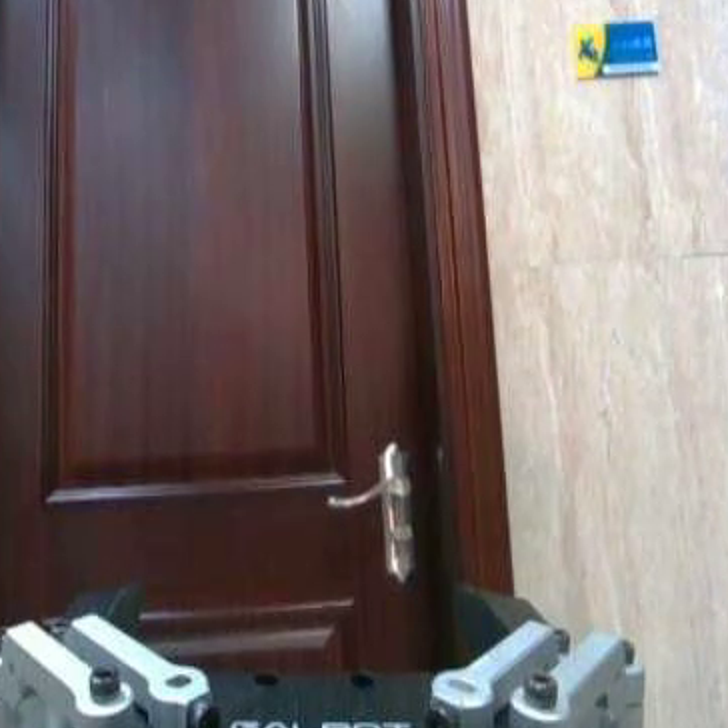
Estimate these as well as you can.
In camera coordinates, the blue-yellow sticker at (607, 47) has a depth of 36.8in.
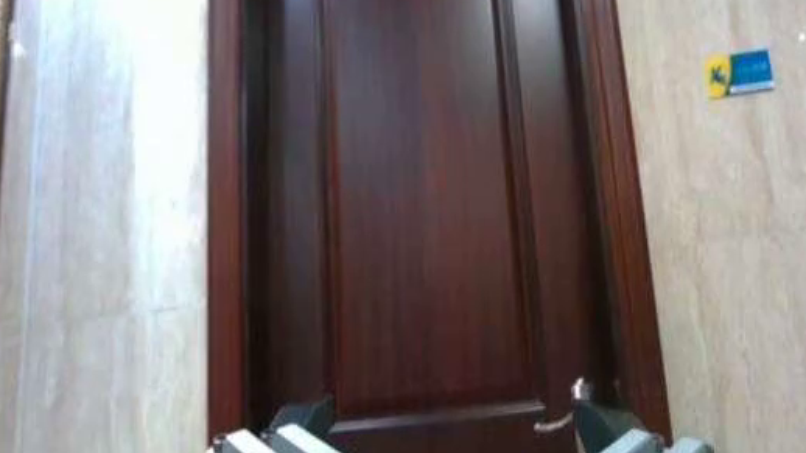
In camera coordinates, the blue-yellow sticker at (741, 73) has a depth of 37.9in.
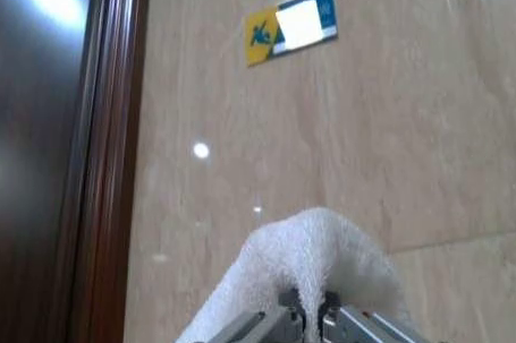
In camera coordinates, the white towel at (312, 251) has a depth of 7.7in.
